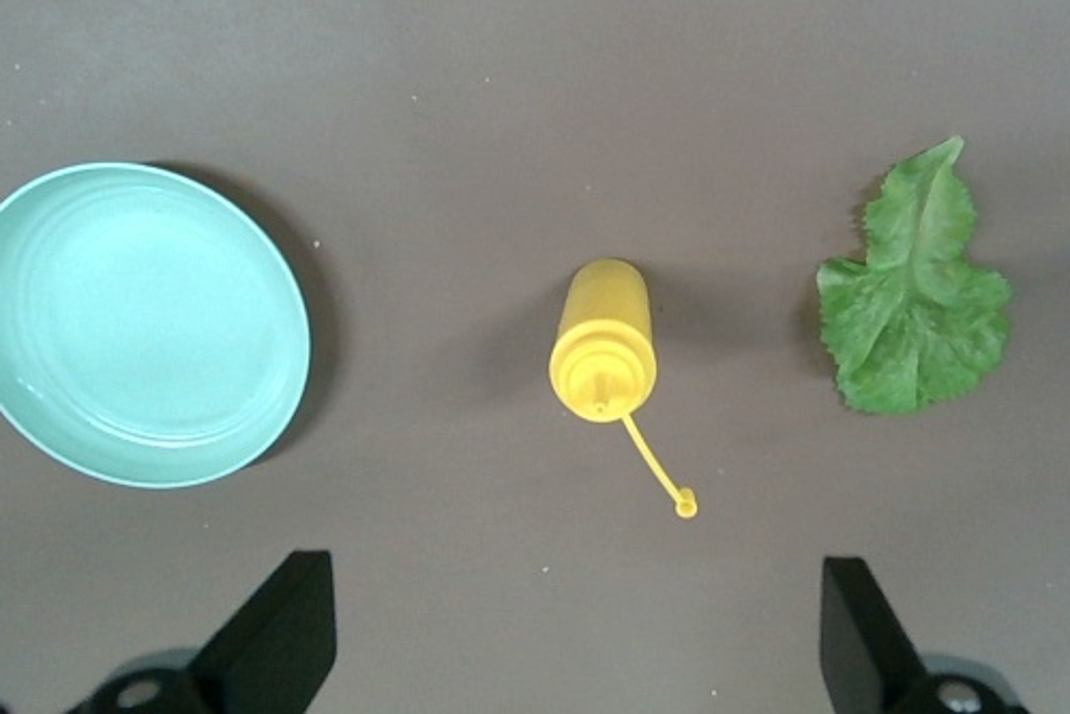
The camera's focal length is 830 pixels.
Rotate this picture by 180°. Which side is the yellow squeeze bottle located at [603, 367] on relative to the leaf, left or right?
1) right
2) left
1) right
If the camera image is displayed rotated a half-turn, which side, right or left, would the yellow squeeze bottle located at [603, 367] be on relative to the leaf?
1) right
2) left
1) right
